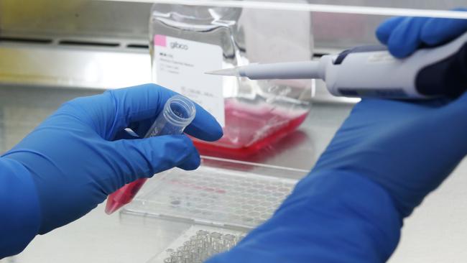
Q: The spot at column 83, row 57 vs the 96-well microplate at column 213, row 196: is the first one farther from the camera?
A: yes
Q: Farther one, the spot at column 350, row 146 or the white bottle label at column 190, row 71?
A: white bottle label at column 190, row 71
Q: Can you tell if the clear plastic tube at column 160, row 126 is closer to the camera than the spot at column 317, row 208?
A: no
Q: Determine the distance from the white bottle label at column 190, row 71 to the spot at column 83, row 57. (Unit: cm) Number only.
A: 22.2
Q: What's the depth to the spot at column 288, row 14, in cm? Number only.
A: 88.8
